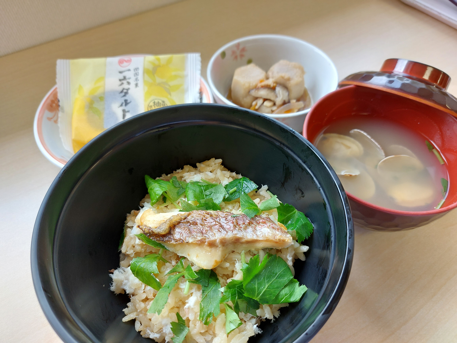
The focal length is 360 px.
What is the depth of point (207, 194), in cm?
21.1
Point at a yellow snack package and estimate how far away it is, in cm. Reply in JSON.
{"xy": [119, 90], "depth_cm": 28.6}
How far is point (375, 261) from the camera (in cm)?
22.8
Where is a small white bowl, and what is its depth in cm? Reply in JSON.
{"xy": [265, 60], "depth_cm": 31.5}
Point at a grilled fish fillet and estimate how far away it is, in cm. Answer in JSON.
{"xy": [212, 234], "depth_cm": 18.5}
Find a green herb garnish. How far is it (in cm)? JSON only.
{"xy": [210, 299], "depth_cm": 18.2}
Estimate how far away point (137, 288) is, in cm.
19.5
